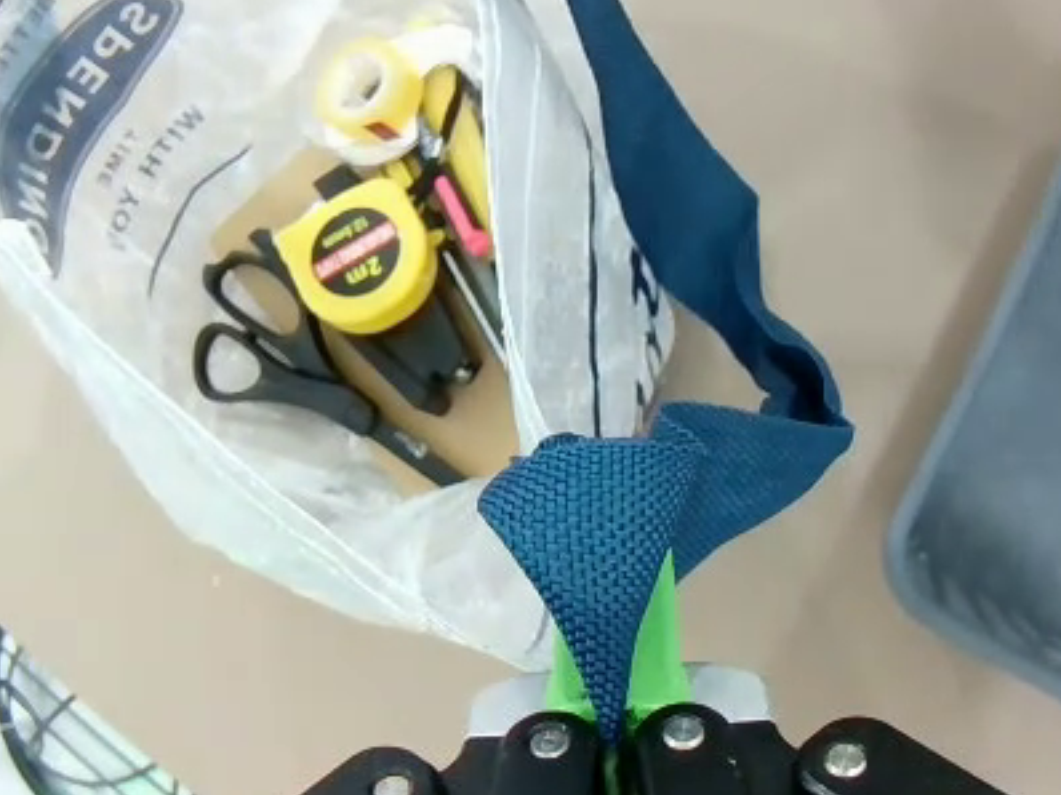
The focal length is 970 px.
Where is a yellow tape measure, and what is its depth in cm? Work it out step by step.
Pixel: (361, 257)
Edges: (326, 200), (400, 321)
Size in the image = √((400 − 326)² + (321 − 200)²) = 142 px
Physical size ≈ 5.9 cm
Depth = focal length × physical size / size in the image = 970 × 5.9 / 142 = 40.3 cm
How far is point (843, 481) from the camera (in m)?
0.395
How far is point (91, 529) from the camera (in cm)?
49.2
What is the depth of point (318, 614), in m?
0.450
